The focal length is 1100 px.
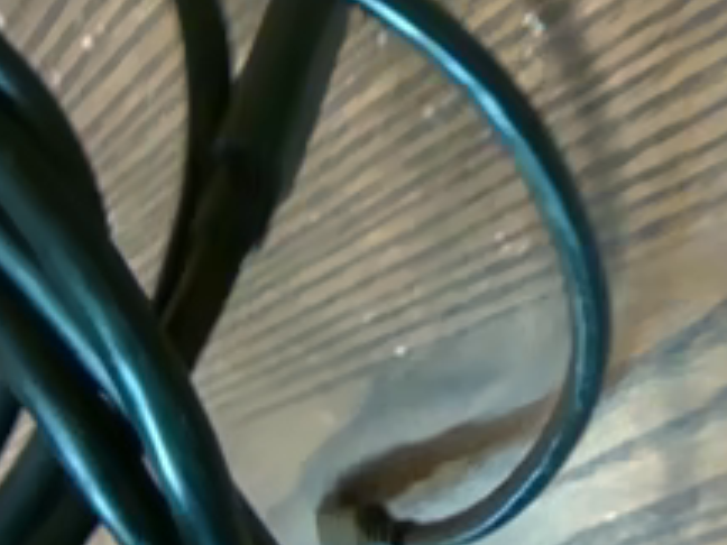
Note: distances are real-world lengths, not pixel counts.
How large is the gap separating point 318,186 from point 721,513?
7.3cm

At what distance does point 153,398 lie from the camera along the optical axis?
0.314 ft

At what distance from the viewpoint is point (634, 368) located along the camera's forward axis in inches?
5.50

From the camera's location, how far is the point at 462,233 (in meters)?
0.14

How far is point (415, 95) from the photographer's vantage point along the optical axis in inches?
5.24

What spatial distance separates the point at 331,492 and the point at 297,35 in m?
0.11

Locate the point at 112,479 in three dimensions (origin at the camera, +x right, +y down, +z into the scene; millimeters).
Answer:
(-20, 17, 97)

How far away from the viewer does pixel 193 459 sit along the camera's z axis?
0.317 feet

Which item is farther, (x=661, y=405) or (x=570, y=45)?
(x=661, y=405)

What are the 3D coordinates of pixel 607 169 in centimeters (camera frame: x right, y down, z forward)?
(2.8, -1.2, 12.2)

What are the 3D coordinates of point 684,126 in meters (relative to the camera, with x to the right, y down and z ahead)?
(0.034, -0.015, 0.111)

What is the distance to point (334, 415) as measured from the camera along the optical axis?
0.641 feet

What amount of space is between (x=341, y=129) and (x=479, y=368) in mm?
41

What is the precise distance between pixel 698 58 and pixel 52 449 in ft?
0.23

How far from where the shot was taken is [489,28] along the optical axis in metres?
0.12

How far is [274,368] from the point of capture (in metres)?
0.20

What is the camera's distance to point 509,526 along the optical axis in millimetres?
184

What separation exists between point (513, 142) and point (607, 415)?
0.154 ft
